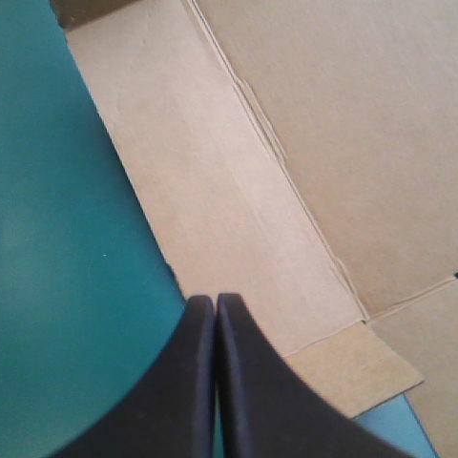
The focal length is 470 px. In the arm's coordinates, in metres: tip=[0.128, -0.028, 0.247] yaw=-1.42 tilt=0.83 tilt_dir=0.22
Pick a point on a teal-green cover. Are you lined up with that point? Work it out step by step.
Teal-green cover: pixel (7, 239)
Spot straight below the gripper: (240, 396)
Offset right in the image: about -0.173 m
Offset up in the image: about 0.117 m
Image right, in the arm's axes = (cos(yaw), sin(yaw)) = (cos(-1.42), sin(-1.42)) = (0.150, -0.989)
Image up, in the arm's axes = (-sin(yaw), cos(yaw)) = (0.989, 0.150)
Move = offset right * image right + offset up * image up = -0.173 * (0.150, -0.989) + 0.117 * (0.989, 0.150) = (0.090, 0.189) m
Goal = tip + move = (0.128, -0.028) + (0.090, 0.189) = (0.218, 0.161) m
Length of the move = sqrt(0.090^2 + 0.189^2) = 0.209 m
Lined up (within 0.02 m)? 0.209 >= 0.02, so no
